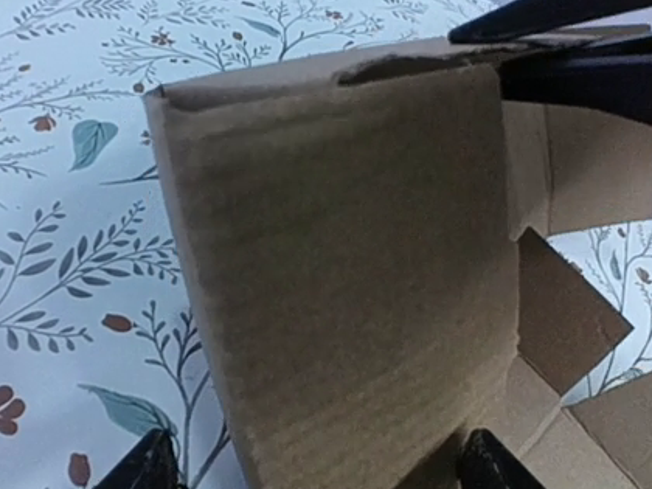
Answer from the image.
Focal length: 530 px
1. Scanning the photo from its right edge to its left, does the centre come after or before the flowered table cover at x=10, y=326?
before
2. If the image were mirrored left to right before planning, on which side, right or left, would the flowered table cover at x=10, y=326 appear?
right
